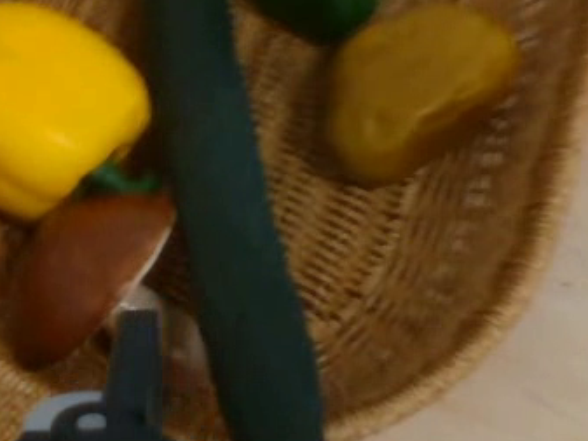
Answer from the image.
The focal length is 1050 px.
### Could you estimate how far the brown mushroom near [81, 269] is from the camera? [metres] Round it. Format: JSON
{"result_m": 0.36}

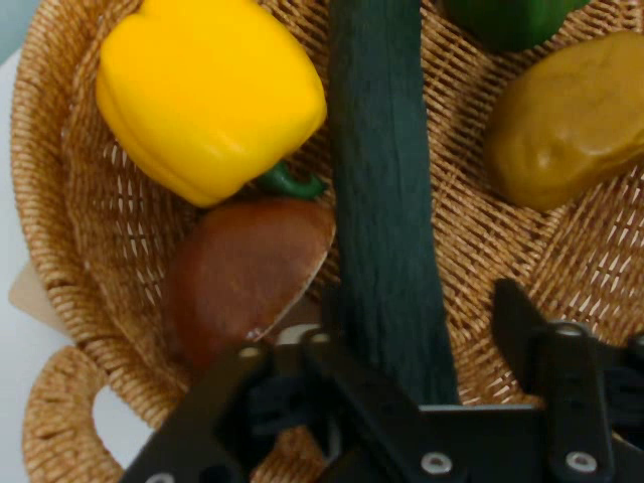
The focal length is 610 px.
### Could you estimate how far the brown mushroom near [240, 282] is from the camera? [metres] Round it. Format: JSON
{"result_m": 0.21}

